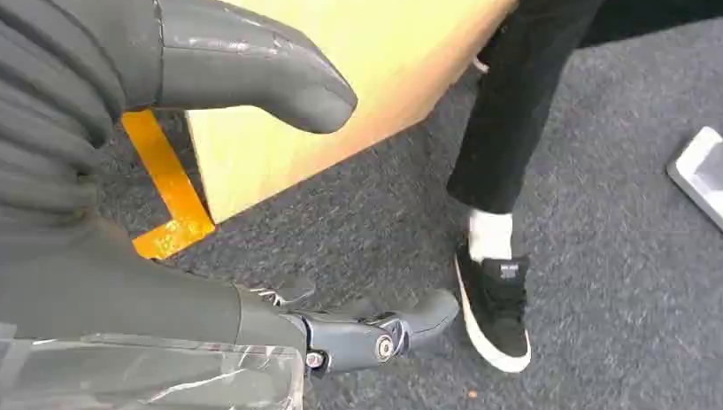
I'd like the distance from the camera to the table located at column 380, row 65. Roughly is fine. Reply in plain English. Depth: 573mm.
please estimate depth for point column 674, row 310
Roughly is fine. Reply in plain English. Looks like 1039mm.
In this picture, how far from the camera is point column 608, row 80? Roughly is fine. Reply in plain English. It's 1383mm away.
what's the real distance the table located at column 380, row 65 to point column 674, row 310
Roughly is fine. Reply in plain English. About 1068mm, straight-line.
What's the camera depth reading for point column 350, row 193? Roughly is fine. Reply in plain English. Point column 350, row 193 sits about 846mm away.
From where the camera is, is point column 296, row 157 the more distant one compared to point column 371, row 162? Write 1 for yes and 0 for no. 0
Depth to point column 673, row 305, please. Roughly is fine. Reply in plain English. I'd say 1044mm.
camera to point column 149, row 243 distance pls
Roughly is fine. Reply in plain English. It's 669mm away.
